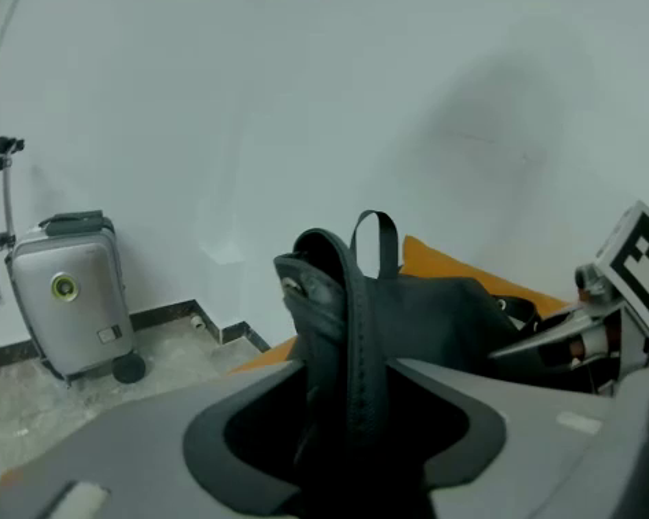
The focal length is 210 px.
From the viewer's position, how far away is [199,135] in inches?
28.62

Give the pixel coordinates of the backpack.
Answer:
(449, 320)

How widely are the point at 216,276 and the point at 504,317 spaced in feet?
3.266

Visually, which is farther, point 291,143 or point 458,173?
point 291,143

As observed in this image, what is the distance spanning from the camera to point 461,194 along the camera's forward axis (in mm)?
367

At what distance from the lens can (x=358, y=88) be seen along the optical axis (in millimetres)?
459

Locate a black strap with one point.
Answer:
(356, 326)

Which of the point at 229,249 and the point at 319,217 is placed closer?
the point at 319,217

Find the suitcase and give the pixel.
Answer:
(72, 294)

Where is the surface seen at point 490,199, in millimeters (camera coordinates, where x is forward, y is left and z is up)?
(333, -332, 125)

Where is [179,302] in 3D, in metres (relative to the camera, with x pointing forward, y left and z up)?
(0.979, 0.765, -0.220)

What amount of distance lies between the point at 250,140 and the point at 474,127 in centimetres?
75.0

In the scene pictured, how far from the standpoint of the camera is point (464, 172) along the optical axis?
1.168 ft

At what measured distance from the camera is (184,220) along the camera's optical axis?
0.828 metres

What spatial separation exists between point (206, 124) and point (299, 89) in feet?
1.424

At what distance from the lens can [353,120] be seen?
486mm

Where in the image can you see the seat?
(464, 264)

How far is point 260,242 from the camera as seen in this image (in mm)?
781

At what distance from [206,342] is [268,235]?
2.154ft

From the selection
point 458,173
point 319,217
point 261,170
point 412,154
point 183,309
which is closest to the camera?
point 458,173

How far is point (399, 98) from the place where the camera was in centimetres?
40.5
